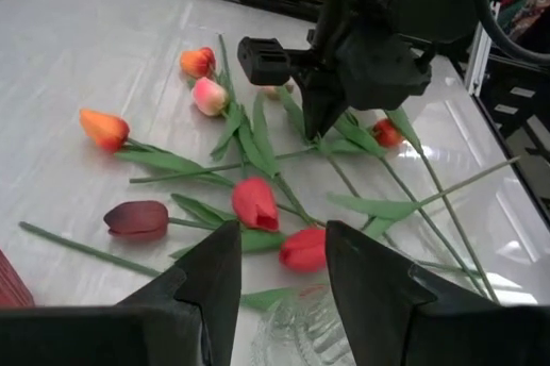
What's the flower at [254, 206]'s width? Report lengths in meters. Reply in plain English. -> The flower at [254, 206] is approximately 0.036 meters in width.
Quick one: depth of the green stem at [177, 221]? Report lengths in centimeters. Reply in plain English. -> The camera is separated from the green stem at [177, 221] by 28.6 centimeters.
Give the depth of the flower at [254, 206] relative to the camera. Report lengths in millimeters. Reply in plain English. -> The z-distance from the camera to the flower at [254, 206] is 276 millimeters.
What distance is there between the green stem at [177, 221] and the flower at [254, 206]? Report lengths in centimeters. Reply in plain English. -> The distance of the green stem at [177, 221] from the flower at [254, 206] is about 6.6 centimeters.
